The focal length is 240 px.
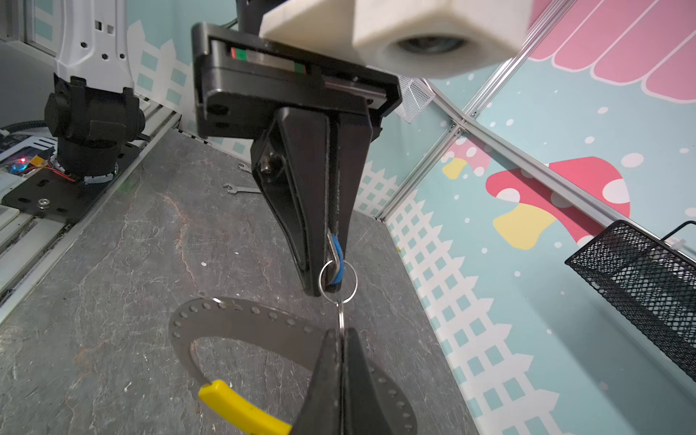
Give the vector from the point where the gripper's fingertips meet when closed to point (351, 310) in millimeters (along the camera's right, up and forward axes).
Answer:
(20, -149, 412)

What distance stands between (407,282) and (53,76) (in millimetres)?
757

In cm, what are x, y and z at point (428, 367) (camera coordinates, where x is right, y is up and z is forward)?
(18.5, -31.8, 52.1)

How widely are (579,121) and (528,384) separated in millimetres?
537

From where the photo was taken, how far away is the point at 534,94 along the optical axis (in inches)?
25.58

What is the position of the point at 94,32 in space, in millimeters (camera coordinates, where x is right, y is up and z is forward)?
(-289, 192, 283)

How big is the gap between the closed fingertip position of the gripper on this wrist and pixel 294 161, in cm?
7.2

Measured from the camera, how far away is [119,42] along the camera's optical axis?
0.30 m

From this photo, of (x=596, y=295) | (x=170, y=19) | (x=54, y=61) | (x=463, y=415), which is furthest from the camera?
(x=170, y=19)

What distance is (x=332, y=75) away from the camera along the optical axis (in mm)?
116

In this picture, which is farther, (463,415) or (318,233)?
(463,415)

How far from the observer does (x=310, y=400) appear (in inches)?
2.46

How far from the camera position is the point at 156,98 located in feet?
2.02

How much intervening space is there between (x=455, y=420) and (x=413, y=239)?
460mm

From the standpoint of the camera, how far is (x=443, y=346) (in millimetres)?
629

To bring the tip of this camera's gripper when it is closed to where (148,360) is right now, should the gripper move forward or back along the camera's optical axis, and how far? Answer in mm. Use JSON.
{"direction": "forward", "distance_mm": 181}

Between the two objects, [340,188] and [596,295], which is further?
[596,295]

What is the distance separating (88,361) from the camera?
0.25 meters

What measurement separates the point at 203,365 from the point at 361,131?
0.34 m

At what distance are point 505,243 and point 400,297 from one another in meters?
0.29

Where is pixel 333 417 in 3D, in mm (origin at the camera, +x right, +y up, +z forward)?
(-2, -47, 58)

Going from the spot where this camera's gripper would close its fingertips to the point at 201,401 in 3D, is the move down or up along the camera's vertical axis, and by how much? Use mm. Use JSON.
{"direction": "down", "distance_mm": 155}

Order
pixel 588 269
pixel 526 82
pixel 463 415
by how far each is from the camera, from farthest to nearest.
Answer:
pixel 526 82, pixel 463 415, pixel 588 269

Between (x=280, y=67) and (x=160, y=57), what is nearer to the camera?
(x=280, y=67)

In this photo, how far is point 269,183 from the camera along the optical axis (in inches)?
5.49

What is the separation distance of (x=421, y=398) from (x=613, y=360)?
31.8 cm

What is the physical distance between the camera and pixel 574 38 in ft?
2.01
